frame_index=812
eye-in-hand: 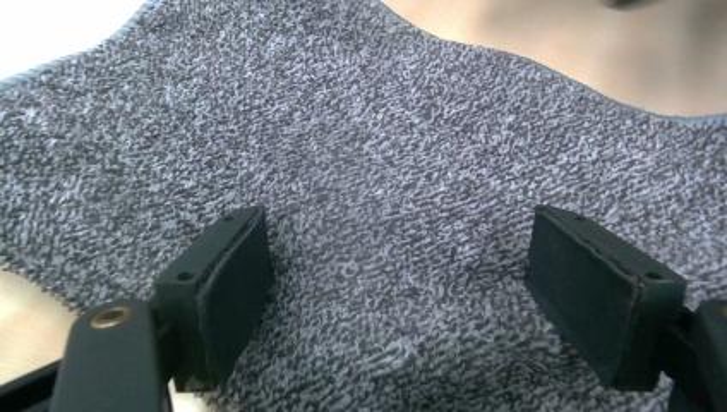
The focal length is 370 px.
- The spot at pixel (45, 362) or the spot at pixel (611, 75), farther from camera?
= spot at pixel (611, 75)
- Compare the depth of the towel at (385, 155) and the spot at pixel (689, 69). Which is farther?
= spot at pixel (689, 69)
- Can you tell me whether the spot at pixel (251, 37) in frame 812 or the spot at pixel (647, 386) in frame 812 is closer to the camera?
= spot at pixel (647, 386) in frame 812
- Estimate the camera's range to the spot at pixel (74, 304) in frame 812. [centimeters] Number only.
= 8.6
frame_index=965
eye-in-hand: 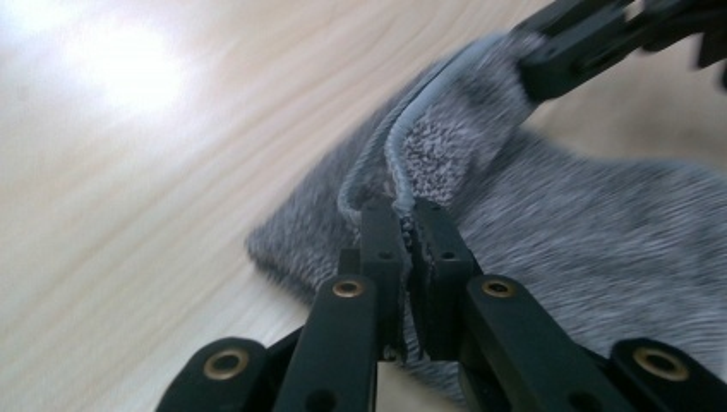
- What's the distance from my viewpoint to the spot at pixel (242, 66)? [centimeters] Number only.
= 20.0
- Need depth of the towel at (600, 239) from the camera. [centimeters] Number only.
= 16.3
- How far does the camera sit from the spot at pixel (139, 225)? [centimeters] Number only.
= 14.6
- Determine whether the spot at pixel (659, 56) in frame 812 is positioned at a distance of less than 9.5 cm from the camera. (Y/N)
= N
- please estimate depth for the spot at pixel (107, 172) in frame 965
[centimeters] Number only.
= 15.7
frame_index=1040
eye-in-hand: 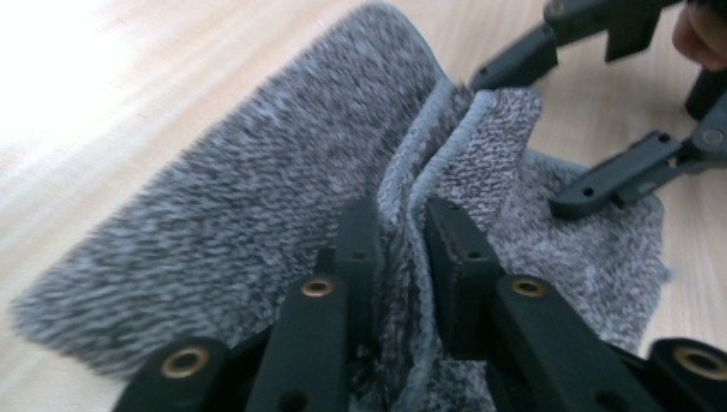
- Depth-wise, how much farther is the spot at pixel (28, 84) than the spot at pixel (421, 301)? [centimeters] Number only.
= 4.4
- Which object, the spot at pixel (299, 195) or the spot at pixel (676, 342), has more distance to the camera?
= spot at pixel (299, 195)
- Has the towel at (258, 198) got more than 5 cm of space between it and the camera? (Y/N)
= Y
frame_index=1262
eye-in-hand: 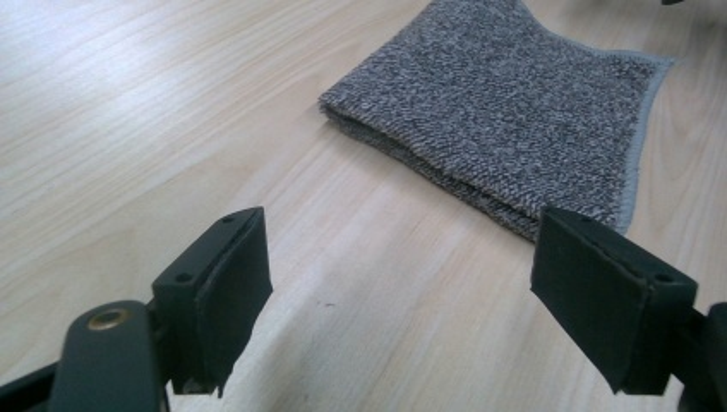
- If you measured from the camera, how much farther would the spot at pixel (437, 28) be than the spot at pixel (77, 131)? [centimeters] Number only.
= 2.8
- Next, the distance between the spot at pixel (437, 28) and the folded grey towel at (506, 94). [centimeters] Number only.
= 5.2
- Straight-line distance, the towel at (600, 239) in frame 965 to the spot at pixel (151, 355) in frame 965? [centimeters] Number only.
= 18.2
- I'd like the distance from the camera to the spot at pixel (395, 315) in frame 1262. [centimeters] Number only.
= 14.1
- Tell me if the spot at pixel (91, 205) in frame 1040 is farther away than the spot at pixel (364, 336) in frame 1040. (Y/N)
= Y
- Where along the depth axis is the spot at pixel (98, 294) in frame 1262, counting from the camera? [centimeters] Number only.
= 13.1
